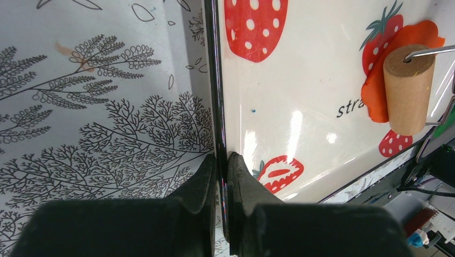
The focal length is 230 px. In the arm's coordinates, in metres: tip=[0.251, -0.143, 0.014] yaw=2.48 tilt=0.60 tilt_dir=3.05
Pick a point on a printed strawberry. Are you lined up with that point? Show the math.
Printed strawberry: at (255, 17)
Where the gripper would land if it went straight down: (221, 155)
Offset right in the image ~ 0.019 m
Offset up in the image ~ 0.083 m
Image right, in the arm's axes = (cos(yaw), sin(yaw)) = (cos(2.48), sin(2.48)) = (-0.789, 0.614)
Image up, in the arm's axes = (-sin(yaw), cos(yaw)) = (-0.614, -0.789)
Move = offset right * image right + offset up * image up = 0.019 * (-0.789, 0.614) + 0.083 * (-0.614, -0.789) = (-0.066, -0.054) m
Target = tip + move = (0.251, -0.143) + (-0.066, -0.054) = (0.185, -0.197) m
Distance to move = sqrt((-0.066)**2 + (-0.054)**2) = 0.085 m
Lined up (within 0.02 m)? 0.085 >= 0.02, so no
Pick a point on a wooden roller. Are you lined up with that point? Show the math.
Wooden roller: at (408, 75)
Where the gripper would land if it went straight down: (221, 155)
Offset right in the image ~ 0.143 m
Offset up in the image ~ 0.041 m
Image right, in the arm's axes = (cos(yaw), sin(yaw)) = (cos(2.48), sin(2.48)) = (-0.789, 0.614)
Image up, in the arm's axes = (-sin(yaw), cos(yaw)) = (-0.614, -0.789)
Move = offset right * image right + offset up * image up = 0.143 * (-0.789, 0.614) + 0.041 * (-0.614, -0.789) = (-0.138, 0.055) m
Target = tip + move = (0.251, -0.143) + (-0.138, 0.055) = (0.113, -0.088) m
Distance to move = sqrt((-0.138)**2 + 0.055**2) = 0.149 m
Lined up (within 0.02 m)? 0.149 >= 0.02, so no
